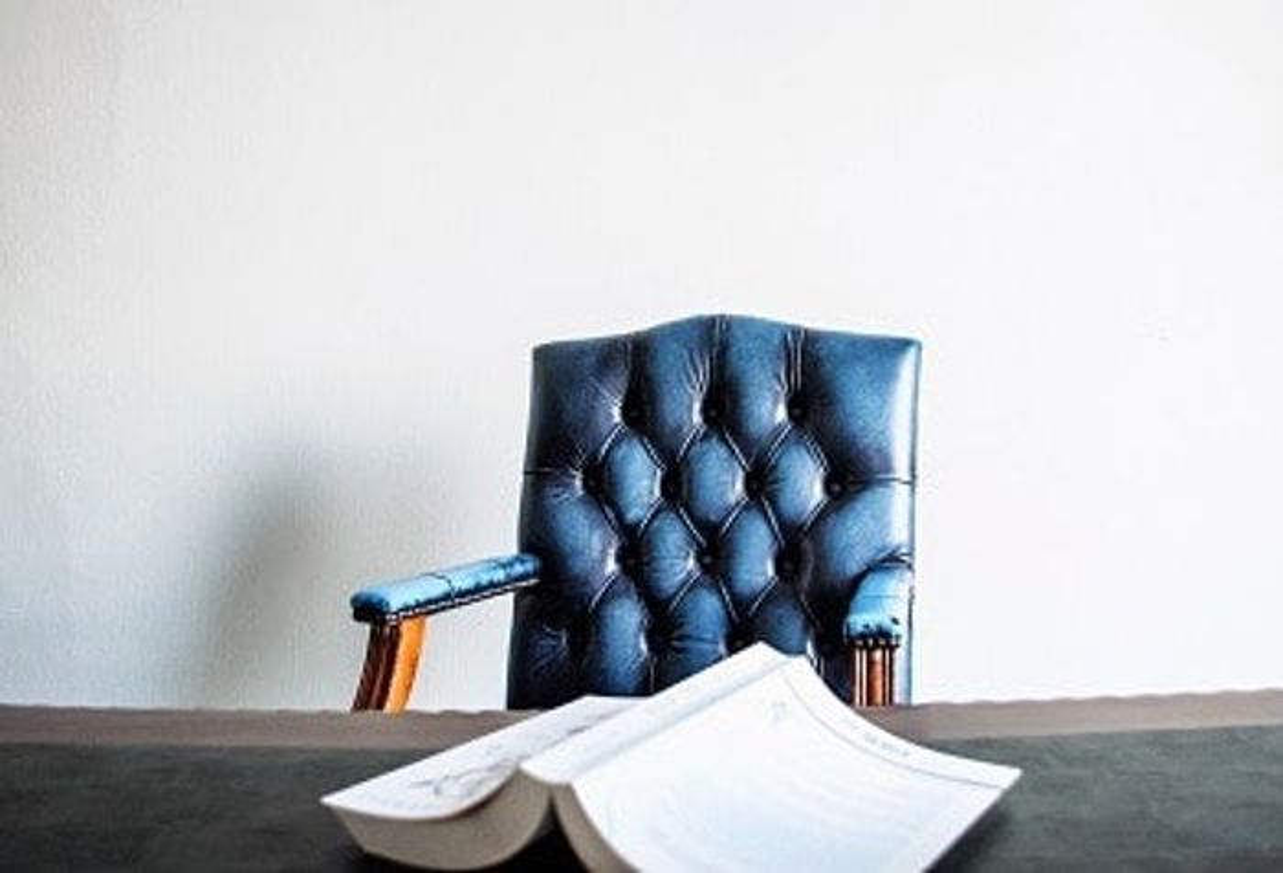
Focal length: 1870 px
Out of the blue leather chair and point (986, 116), which is closer in? the blue leather chair
Out of the padded armrest at pixel (444, 589) and point (85, 512), which is closer in? the padded armrest at pixel (444, 589)
how far between the padded armrest at pixel (444, 589) and point (1001, 417)
Roughly is fine. 3 feet
What depth does the camera see point (1001, 417) at? Roughly is fine. 9 feet
Quick one: depth of point (479, 248)? Roughly is fine. 9 feet
